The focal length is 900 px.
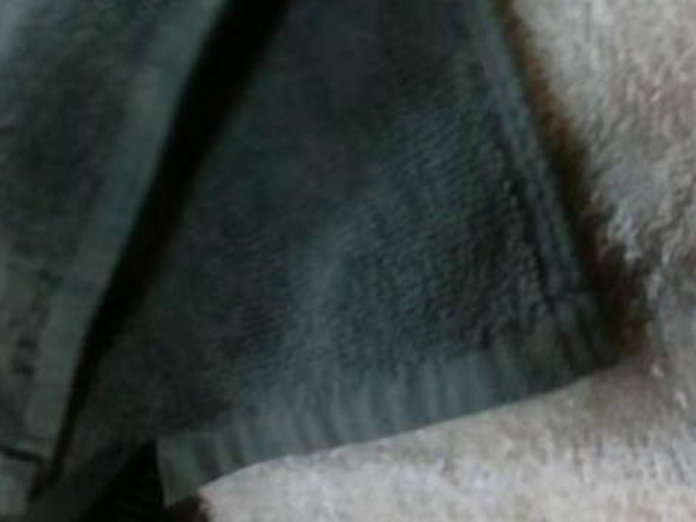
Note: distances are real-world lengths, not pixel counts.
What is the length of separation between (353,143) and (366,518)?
82mm

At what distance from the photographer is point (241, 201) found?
0.654 feet

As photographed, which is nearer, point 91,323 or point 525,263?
point 525,263

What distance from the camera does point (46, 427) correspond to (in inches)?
9.18

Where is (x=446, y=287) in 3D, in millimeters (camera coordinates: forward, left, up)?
(171, -19, -5)

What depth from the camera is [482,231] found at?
0.164 meters

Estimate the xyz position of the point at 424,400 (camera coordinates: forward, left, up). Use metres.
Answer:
(0.181, -0.015, -0.028)

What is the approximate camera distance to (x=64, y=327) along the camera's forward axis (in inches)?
8.60

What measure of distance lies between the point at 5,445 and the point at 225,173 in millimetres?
95

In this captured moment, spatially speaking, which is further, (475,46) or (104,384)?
(104,384)

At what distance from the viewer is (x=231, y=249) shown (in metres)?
0.204

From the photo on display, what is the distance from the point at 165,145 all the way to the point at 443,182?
0.062 meters

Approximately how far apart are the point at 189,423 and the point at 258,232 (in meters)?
0.055

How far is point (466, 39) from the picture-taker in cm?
16.0

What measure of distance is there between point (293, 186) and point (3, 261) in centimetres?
7.1

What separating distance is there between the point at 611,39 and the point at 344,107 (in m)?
0.054

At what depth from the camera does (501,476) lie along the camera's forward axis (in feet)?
0.574

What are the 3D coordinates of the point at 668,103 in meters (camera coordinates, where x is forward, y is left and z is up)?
(0.144, -0.051, 0.025)

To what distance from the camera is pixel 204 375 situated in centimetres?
21.6

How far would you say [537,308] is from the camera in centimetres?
16.1
